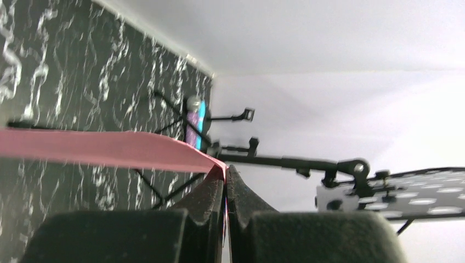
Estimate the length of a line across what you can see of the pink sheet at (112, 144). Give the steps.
True span ≈ 2.5 cm
Edges: (111, 166), (114, 132)
Apparent span = √((114 - 111)² + (166 - 132)²) = 34 px
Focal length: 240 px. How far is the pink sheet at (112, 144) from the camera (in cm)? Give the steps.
Depth = focal length · true span / apparent span = 240 · 2.5 / 34 = 17.6 cm
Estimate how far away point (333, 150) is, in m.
0.901
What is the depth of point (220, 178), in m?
0.106
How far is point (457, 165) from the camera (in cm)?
76.3
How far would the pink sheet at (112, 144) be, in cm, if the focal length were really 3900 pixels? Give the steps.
Depth = focal length · true span / apparent span = 3900 · 2.5 / 34 = 286.8 cm
